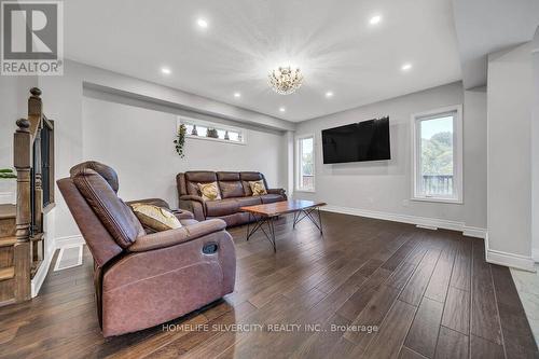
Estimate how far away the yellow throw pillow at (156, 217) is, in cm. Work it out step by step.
Edge pixels: (132, 211), (182, 225)
Physical span ~ 40.1 cm
Span in the image = sqrt((182 - 132)**2 + (225 - 211)**2) = 52 px
Focal length ~ 200 px
Distance = focal length * physical span / span in the image = 200 * 40.1 / 52 = 154.2 cm
